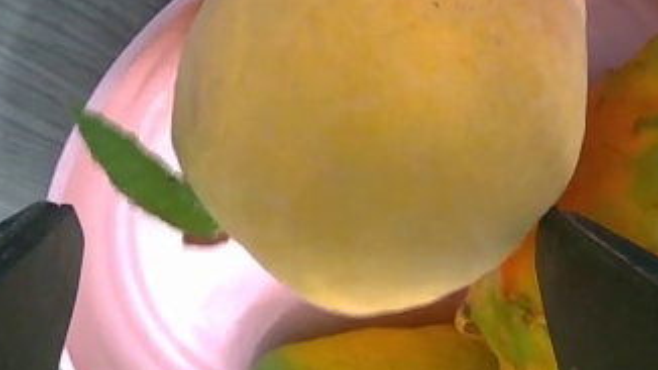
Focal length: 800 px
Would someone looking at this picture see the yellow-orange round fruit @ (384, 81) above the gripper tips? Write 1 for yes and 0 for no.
1
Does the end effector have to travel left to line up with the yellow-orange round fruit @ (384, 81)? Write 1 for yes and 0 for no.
0
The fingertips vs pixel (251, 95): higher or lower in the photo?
lower
